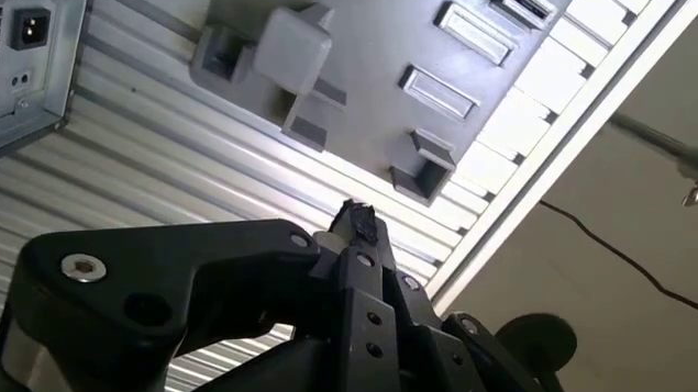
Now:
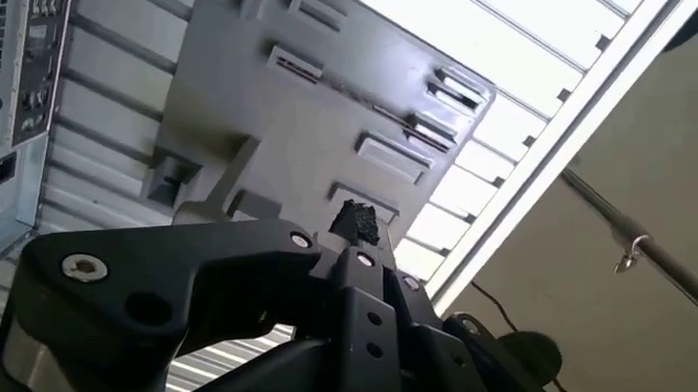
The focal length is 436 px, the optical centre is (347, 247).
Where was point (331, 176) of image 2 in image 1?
[405, 57]
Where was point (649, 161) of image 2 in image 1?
[676, 135]
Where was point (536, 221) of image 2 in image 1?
[558, 197]
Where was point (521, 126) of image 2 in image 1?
[622, 0]
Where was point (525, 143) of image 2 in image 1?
[624, 22]
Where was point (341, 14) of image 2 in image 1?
out of view
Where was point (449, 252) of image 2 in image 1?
[523, 159]
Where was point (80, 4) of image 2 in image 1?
out of view
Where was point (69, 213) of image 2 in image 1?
[103, 105]
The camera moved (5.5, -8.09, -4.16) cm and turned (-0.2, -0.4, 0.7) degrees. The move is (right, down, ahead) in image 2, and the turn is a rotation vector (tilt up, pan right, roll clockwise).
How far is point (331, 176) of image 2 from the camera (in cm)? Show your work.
In image 1: (405, 57)
Lens distortion: small
With the camera's turn undone = (405, 57) rotated by (0.2, 0.4, -0.7) degrees = (406, 54)
Parallax in y = 54 - 176 = -122 px
Pixels from centre = 54 - 247 = -193 px
Depth = (focal length · move down - pixels from centre · move ahead) / parallax = (436 · (-8.09) - (-193) · (-4.16)) / (-122) = (-3527.24 - 802.88) / (-122) = -4330.12 / (-122) = 35.5 cm
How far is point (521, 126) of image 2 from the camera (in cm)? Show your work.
In image 1: (622, 0)
Lens distortion: small
With the camera's turn undone = (622, 0) rotated by (0.2, 0.4, -0.7) degrees = (624, -6)
Parallax in y = -6 - 126 = -132 px
Pixels from centre = -6 - 247 = -253 px
Depth = (focal length · move down - pixels from centre · move ahead) / parallax = (436 · (-8.09) - (-253) · (-4.16)) / (-132) = (-3527.24 - 1052.48) / (-132) = -4579.72 / (-132) = 34.7 cm
